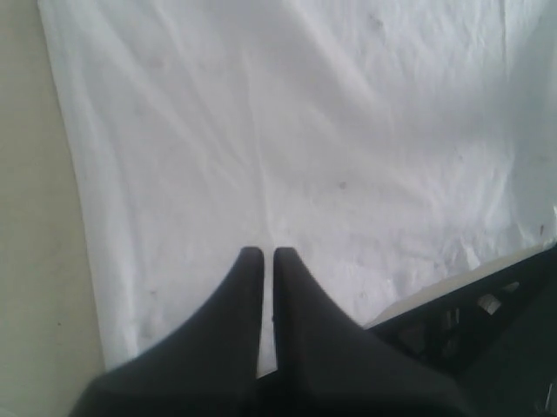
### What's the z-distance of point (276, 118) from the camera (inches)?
10.0

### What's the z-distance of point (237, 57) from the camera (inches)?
9.5

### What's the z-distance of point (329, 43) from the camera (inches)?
10.7

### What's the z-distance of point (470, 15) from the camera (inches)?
13.5

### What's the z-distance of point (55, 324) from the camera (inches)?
7.8

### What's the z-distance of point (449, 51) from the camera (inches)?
13.1

